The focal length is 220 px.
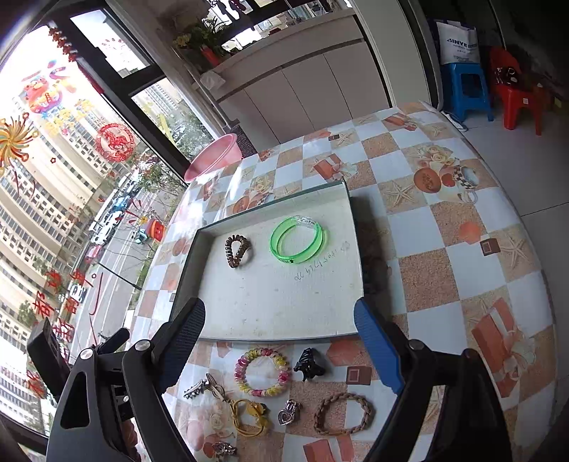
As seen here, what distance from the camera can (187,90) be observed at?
1.157 m

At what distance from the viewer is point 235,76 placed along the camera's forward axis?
1.100 meters

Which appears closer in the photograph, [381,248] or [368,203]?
[381,248]

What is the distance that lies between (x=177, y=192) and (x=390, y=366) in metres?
1.414

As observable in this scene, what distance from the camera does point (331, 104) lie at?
4.021 ft

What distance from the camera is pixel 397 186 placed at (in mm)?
278

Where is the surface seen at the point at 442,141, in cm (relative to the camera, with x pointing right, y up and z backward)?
(28.1, 17.4, -26.8)

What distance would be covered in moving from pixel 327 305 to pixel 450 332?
0.143 m

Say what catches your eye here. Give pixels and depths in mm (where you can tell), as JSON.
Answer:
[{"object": "brown spiral hair tie", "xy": [237, 251]}, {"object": "heart charm", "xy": [286, 414], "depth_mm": 181}, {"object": "yellow tie", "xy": [249, 416]}, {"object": "silver spiked clip", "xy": [195, 388], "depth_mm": 250}, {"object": "pink-yellow spiral tie", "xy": [262, 372]}, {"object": "green bangle", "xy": [299, 240]}]

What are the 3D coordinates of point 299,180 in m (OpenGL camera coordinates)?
(0.039, 0.117, -0.398)

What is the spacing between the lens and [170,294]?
1.290 feet

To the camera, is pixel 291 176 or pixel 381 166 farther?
pixel 291 176

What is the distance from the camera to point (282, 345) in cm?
23.8

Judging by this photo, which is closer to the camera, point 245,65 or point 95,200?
point 95,200

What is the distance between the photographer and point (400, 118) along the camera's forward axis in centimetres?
35.8

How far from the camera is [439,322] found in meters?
0.164

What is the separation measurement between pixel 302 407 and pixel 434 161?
378mm

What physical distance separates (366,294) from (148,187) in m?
1.236
